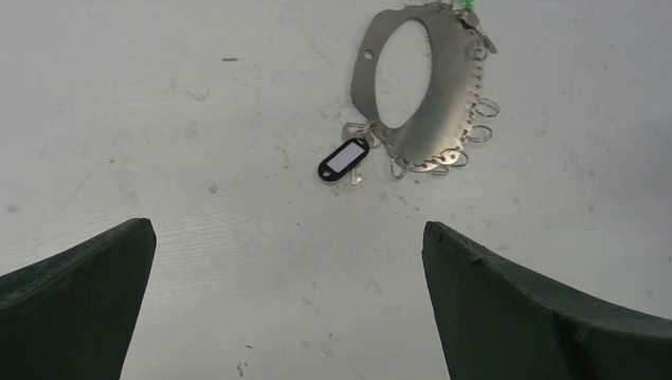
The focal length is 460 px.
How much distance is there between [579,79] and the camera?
467 mm

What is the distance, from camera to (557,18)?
1.574ft

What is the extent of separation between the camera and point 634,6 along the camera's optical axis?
51.5 cm

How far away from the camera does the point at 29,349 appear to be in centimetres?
8.0

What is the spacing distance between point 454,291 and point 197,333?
0.241 m

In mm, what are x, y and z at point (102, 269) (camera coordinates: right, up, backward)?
(-57, -19, -108)

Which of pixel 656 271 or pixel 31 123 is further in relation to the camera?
pixel 656 271

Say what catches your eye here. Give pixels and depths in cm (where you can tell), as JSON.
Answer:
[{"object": "keyring", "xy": [449, 97]}, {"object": "tiny key", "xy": [344, 159], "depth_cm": 37.2}]

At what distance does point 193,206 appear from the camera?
13.10 inches

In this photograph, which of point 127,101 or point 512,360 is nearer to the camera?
point 512,360

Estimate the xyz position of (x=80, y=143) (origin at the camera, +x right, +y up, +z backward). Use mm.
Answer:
(-187, 34, -320)

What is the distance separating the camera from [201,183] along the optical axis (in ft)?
1.110

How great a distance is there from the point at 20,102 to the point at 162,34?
11.7 centimetres

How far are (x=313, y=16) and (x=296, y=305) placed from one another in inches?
9.70

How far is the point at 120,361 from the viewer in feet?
0.399

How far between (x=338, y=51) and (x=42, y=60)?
0.236 meters

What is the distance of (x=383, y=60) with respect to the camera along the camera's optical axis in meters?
0.409

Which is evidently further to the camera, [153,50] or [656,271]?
[656,271]
